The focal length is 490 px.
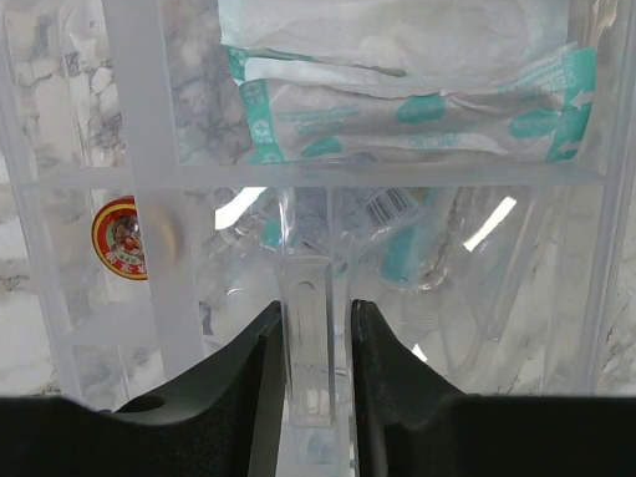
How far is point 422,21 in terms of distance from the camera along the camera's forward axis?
116mm

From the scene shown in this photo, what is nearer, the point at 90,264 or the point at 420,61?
the point at 420,61

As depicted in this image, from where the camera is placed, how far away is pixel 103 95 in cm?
26.5

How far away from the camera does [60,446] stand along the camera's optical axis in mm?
36

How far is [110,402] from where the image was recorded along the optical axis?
1.158 ft

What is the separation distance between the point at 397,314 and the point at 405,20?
0.211 metres

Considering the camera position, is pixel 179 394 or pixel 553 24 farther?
pixel 553 24

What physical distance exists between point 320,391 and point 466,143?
0.076 m

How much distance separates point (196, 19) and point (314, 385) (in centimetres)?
19.4

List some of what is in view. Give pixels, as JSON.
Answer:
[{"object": "round red-and-yellow label", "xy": [121, 239]}]

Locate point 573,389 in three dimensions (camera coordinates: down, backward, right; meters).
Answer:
(0.099, -0.307, 0.167)

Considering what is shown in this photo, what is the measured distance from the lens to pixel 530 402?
3.2cm

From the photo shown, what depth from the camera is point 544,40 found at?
115 mm

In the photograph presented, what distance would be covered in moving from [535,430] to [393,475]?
0.080 ft

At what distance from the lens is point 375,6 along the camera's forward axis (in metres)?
0.118

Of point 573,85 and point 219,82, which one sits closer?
point 573,85

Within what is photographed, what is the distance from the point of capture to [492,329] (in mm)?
305

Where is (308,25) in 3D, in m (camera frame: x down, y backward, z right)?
(-0.051, -0.119, -0.002)
